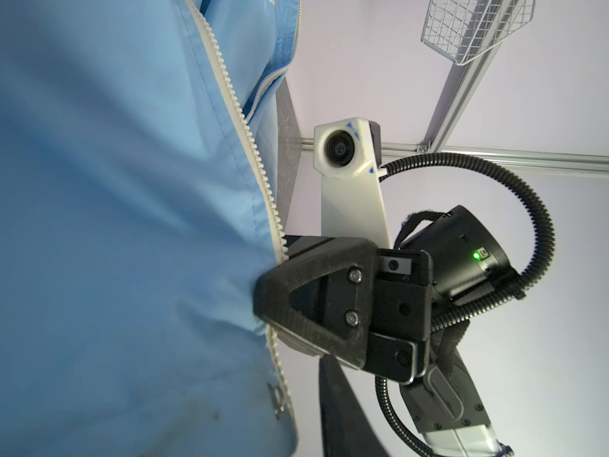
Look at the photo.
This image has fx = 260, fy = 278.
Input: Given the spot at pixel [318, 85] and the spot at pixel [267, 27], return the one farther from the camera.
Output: the spot at pixel [318, 85]
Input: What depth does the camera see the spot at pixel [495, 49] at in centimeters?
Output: 46.7 cm
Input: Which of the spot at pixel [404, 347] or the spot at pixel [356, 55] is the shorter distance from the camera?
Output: the spot at pixel [404, 347]
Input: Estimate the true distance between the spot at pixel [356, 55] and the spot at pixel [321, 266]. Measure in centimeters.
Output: 56.8 cm
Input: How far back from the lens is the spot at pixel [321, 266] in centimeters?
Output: 12.5 cm
